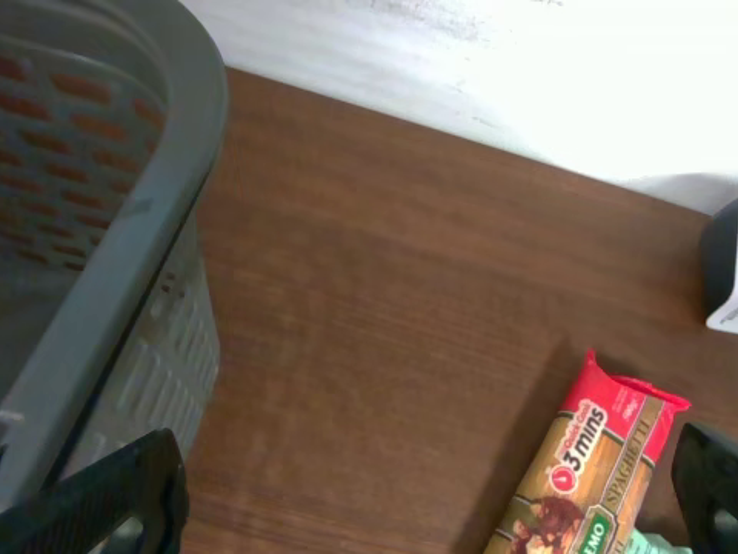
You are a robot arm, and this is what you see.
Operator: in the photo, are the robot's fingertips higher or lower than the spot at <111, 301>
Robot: Lower
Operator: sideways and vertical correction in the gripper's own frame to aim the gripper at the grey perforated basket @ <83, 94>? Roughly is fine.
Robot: Left: 16 cm, up: 5 cm
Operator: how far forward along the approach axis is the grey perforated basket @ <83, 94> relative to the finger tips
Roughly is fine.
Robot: 17 cm
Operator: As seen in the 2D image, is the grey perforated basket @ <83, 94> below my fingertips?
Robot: No
